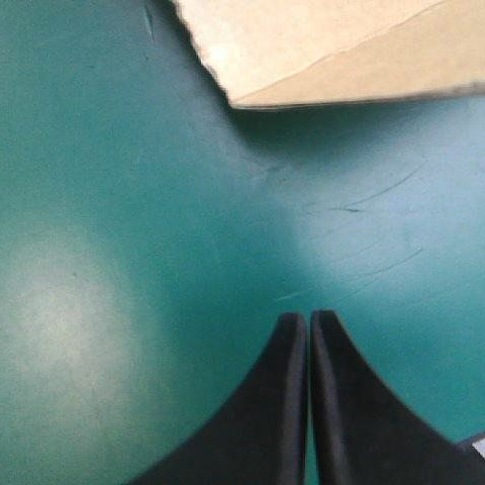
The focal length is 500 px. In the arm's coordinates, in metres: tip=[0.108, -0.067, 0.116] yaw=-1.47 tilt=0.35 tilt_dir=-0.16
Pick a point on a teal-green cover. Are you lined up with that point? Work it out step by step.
Teal-green cover: at (106, 202)
Where the gripper would land: (296, 310)
Offset right in the picture ≈ -0.060 m
Offset up in the picture ≈ 0.037 m
Picture right, in the arm's axes = (cos(yaw), sin(yaw)) = (cos(-1.47), sin(-1.47)) = (0.101, -0.995)
Picture up, in the arm's axes = (-sin(yaw), cos(yaw)) = (0.995, 0.101)
Move = offset right × picture right + offset up × picture up = -0.060 × (0.101, -0.995) + 0.037 × (0.995, 0.101) = (0.031, 0.063) m
Goal = tip + move = (0.108, -0.067) + (0.031, 0.063) = (0.139, -0.004) m
Distance to move = √(0.031² + 0.063²) = 0.070 m
Lined up (within 0.02 m)? 0.070 ≥ 0.02, so no
